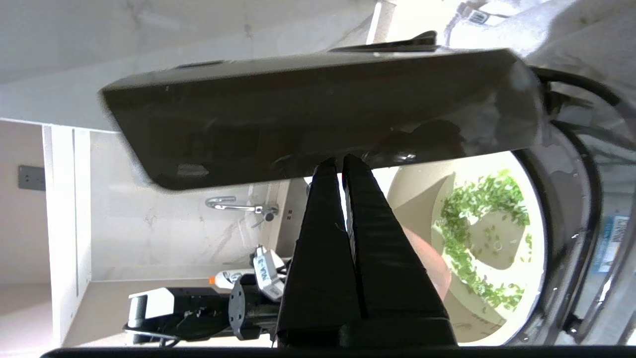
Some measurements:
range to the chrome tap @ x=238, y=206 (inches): 59.0
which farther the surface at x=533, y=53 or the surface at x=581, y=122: surface at x=533, y=53
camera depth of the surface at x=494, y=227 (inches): 14.8
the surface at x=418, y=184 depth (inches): 17.3
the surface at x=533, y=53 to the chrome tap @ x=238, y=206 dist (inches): 51.4
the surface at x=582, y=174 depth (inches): 9.3
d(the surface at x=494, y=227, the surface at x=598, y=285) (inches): 6.0
